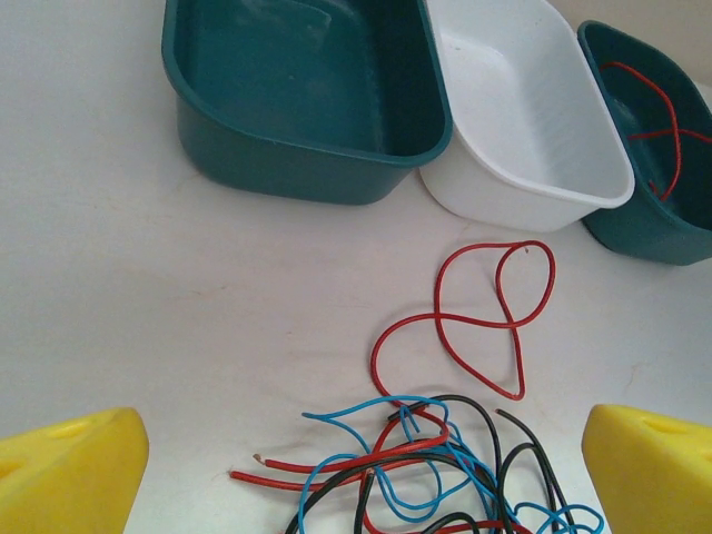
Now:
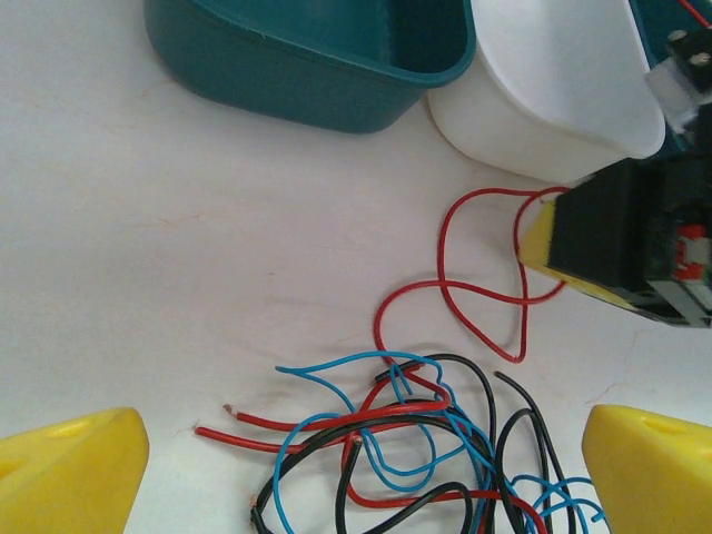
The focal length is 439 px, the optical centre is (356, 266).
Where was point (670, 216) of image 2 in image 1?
moved
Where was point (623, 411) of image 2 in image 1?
on the gripper
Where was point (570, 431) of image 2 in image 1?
[572, 463]
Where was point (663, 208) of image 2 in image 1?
moved
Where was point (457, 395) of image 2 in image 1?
[462, 433]
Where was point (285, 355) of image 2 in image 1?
[304, 404]
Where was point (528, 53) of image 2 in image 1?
[508, 118]
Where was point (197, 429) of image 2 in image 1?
[231, 473]
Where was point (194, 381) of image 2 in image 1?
[227, 430]
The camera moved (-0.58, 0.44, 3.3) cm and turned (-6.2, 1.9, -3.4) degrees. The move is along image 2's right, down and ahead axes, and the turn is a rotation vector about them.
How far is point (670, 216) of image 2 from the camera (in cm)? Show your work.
Match in image 1: it moved, so can't triangulate
Depth ≈ 15.2 cm
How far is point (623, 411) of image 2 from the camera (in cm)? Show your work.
Match in image 1: it moves with the camera, so can't triangulate
Depth ≈ 8.4 cm
